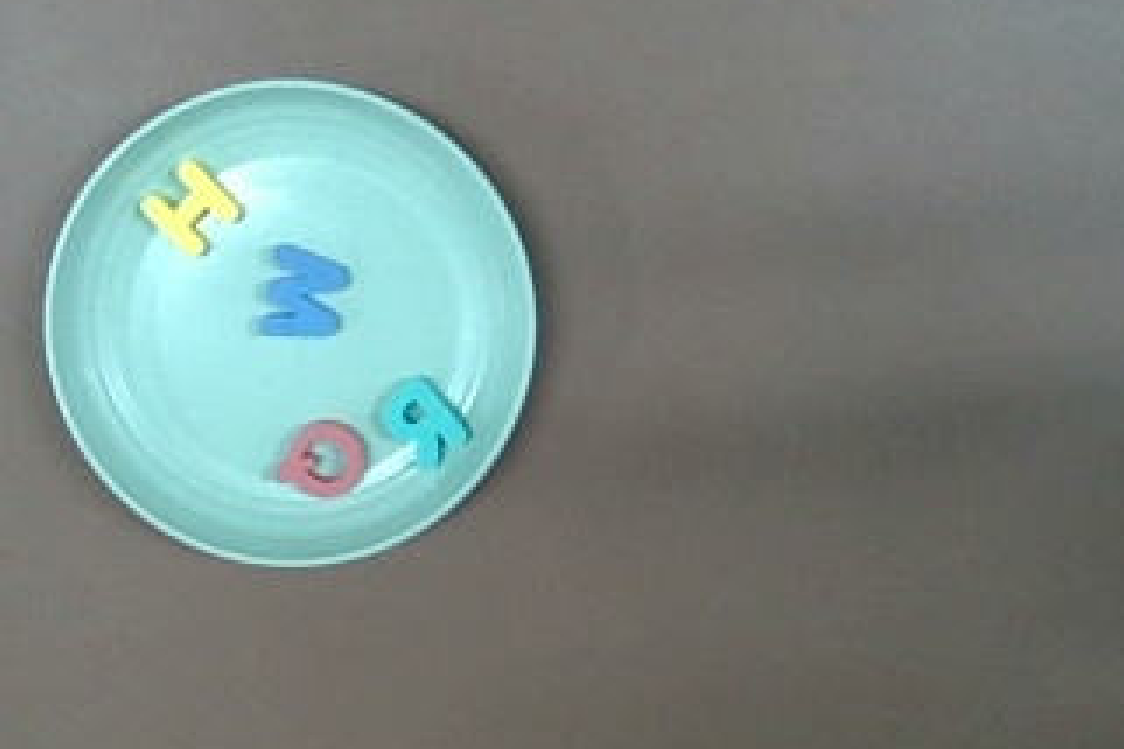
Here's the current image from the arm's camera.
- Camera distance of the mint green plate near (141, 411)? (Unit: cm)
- Roughly 56.5 centimeters.
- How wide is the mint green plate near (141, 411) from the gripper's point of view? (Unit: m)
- Roughly 0.199 meters.
